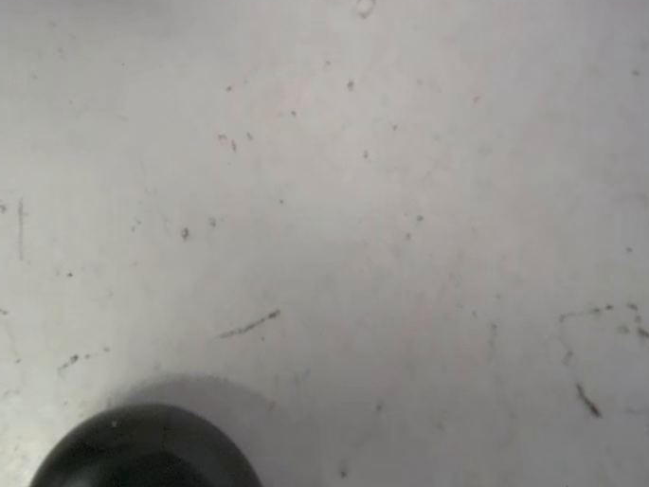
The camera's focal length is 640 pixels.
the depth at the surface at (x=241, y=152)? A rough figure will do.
134 mm
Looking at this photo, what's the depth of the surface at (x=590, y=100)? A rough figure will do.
134 mm
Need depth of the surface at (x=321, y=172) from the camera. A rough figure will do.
134 mm
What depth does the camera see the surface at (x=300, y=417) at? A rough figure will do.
132 mm
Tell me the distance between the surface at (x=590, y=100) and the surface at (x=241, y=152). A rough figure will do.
70 mm
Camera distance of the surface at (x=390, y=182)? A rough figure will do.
134 mm
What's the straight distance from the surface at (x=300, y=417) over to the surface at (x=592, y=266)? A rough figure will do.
64 mm
